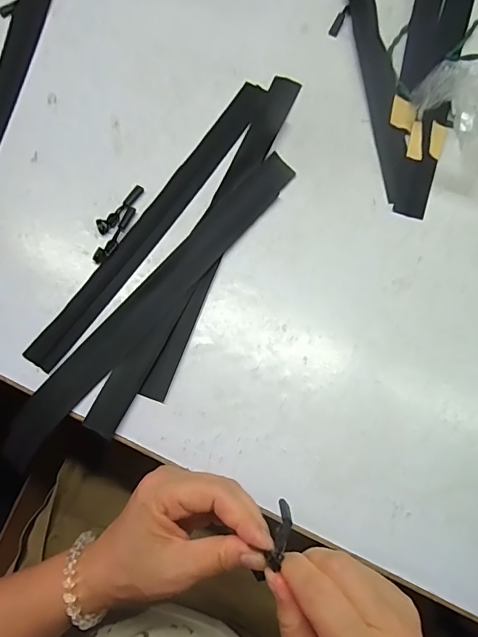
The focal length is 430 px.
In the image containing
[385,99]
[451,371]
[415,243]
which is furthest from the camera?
[385,99]

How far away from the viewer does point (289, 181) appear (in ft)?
1.453

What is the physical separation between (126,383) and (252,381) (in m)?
0.111

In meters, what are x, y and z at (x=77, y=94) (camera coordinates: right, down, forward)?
(-0.166, -0.226, 0.477)

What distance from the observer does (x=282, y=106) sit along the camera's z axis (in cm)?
47.1

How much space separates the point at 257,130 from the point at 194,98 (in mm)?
74

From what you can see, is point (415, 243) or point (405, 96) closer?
point (415, 243)

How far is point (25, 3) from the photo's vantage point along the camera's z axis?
1.662ft

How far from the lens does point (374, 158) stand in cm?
45.1

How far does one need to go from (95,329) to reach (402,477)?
29.9 centimetres

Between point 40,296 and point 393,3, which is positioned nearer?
point 40,296

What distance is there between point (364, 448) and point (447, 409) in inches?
3.19

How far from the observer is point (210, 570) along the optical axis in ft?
0.786

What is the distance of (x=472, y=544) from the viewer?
0.337 meters

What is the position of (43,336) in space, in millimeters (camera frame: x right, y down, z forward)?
(-176, 19, 392)

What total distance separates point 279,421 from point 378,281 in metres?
0.162

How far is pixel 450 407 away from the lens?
37.5cm

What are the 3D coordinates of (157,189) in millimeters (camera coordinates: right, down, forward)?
(-79, -122, 441)

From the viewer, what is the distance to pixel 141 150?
45.7 centimetres

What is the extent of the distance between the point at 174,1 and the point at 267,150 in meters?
0.219

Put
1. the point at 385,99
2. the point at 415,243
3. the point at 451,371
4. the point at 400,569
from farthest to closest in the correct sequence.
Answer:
the point at 385,99 → the point at 415,243 → the point at 451,371 → the point at 400,569

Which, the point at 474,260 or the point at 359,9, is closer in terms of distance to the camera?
the point at 474,260

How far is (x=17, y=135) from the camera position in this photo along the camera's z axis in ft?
1.526
